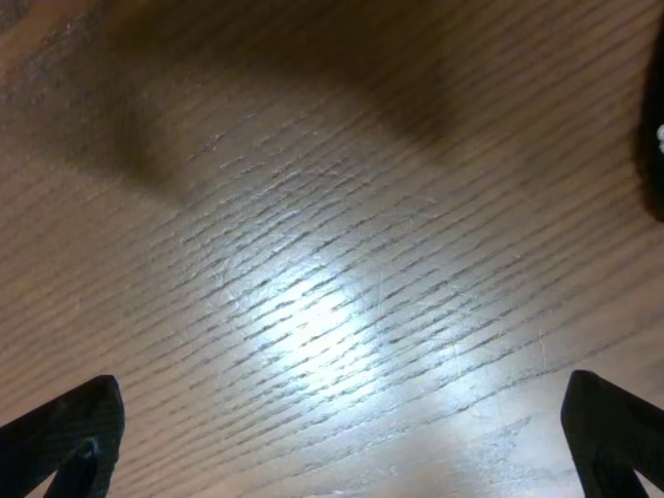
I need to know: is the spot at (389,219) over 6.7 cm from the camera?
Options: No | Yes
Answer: Yes
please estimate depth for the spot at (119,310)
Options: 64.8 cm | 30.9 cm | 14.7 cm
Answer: 14.7 cm
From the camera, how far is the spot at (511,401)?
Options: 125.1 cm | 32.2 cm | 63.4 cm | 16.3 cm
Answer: 16.3 cm
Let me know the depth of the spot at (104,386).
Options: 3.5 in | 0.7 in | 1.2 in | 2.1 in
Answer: 3.5 in
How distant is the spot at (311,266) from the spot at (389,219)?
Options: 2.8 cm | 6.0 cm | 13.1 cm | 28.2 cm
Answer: 2.8 cm
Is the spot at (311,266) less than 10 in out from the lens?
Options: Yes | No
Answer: Yes
